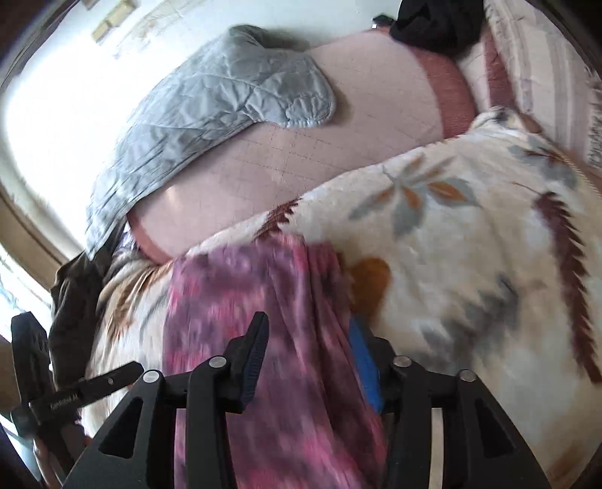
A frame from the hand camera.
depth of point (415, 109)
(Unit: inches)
11.1in

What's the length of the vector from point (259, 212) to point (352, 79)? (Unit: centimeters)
27.8cm

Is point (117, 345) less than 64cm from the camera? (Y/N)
Y

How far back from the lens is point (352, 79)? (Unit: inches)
10.4in

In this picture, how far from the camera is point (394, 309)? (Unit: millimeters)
181mm

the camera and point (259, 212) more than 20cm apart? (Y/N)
Y

